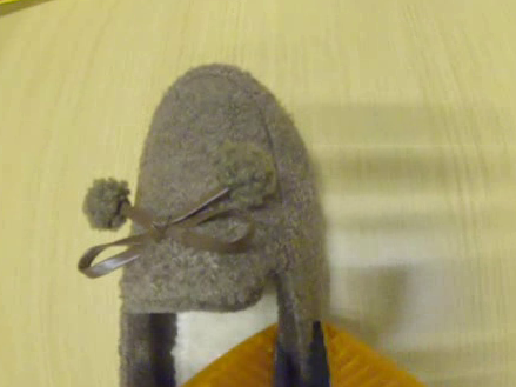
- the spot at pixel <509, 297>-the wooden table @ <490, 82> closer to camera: The spot at pixel <509, 297>.
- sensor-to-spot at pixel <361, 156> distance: 7.9 in.
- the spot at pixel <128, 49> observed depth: 10.3 in.
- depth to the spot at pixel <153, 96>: 9.4 in.
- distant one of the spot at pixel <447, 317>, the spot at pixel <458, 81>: The spot at pixel <458, 81>.
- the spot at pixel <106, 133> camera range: 9.2 in.
